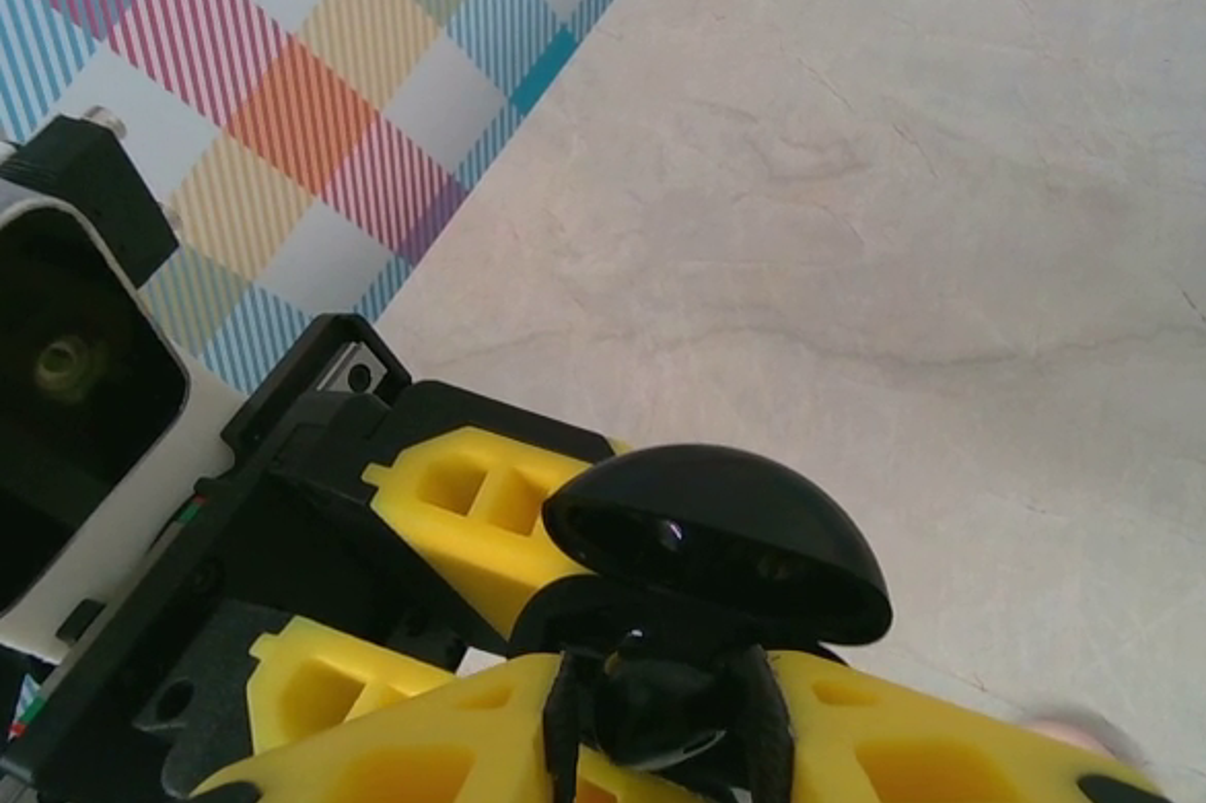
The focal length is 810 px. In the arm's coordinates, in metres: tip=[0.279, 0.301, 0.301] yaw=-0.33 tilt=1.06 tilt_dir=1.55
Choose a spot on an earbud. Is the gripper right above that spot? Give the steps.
Earbud: pixel (690, 692)
Spot straight below the gripper: (669, 697)
Offset right in the image ≈ 0.002 m
Offset up in the image ≈ 0.000 m
Image right, in the arm's axes = (cos(yaw), sin(yaw)) = (cos(-0.33), sin(-0.33)) = (0.946, -0.324)
Image up, in the arm's axes = (-sin(yaw), cos(yaw)) = (0.324, 0.946)
Move = offset right * image right + offset up * image up = 0.002 * (0.946, -0.324) + 0.000 * (0.324, 0.946) = (0.002, -0.001) m
Goal = tip + move = (0.279, 0.301) + (0.002, -0.001) = (0.281, 0.300) m
Distance to move = sqrt(0.002^2 + (-0.001)^2) = 0.002 m
Lined up (within 0.02 m)? 0.002 < 0.02, so yes
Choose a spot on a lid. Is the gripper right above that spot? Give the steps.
Lid: pixel (721, 542)
Spot straight below the gripper: (669, 697)
Offset right in the image ≈ 0.005 m
Offset up in the image ≈ 0.019 m
Image right, in the arm's axes = (cos(yaw), sin(yaw)) = (cos(-0.33), sin(-0.33)) = (0.946, -0.324)
Image up, in the arm's axes = (-sin(yaw), cos(yaw)) = (0.324, 0.946)
Move = offset right * image right + offset up * image up = 0.005 * (0.946, -0.324) + 0.019 * (0.324, 0.946) = (0.011, 0.016) m
Goal = tip + move = (0.279, 0.301) + (0.011, 0.016) = (0.290, 0.317) m
Distance to move = sqrt(0.011^2 + 0.016^2) = 0.019 m
Lined up (within 0.02 m)? 0.019 < 0.02, so yes
